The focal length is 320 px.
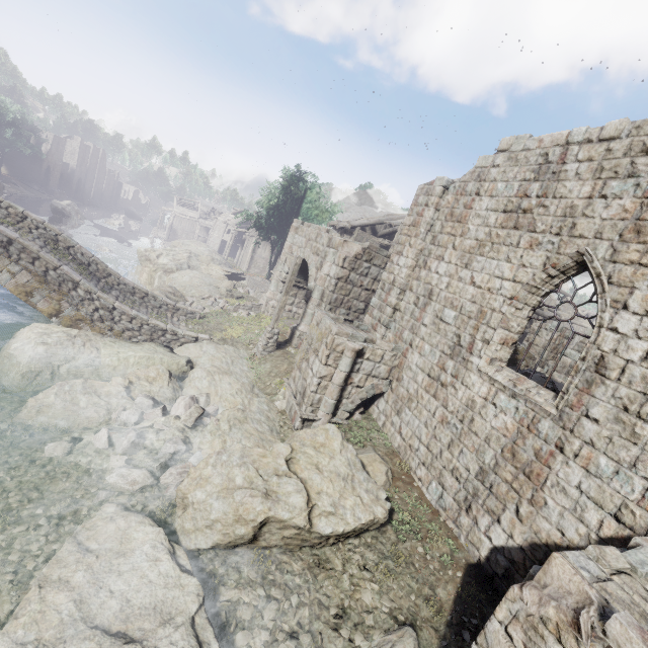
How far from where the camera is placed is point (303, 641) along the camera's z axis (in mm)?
5445

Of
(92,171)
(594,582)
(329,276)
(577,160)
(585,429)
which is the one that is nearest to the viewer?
(594,582)

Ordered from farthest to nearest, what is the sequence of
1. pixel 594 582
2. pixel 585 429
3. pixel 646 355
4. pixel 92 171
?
pixel 92 171 → pixel 585 429 → pixel 646 355 → pixel 594 582

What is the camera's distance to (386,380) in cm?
1116

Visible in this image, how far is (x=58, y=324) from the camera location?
12.7 metres

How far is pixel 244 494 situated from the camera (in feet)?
21.0

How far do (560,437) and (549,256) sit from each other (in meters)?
3.98

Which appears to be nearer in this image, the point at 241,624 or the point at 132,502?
the point at 241,624

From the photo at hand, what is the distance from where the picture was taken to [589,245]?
6.74 meters

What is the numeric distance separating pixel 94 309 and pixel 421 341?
1267 centimetres

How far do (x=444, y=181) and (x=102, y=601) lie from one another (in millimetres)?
12997

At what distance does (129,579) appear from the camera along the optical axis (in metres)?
5.62

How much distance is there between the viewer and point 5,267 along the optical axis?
11.4 meters

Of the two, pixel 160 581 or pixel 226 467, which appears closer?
pixel 160 581

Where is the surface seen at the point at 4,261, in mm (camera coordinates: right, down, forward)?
(-11161, -2176, 11320)

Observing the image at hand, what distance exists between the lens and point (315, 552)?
274 inches

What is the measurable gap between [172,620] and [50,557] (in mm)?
2886

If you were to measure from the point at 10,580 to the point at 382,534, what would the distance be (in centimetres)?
705

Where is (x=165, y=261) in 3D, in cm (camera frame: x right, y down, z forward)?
(-1379, -542, 2819)

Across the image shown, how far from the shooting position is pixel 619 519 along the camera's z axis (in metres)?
5.36

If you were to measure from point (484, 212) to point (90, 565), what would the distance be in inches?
475

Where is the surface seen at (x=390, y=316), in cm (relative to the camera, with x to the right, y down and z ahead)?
(238, -27, 1164)
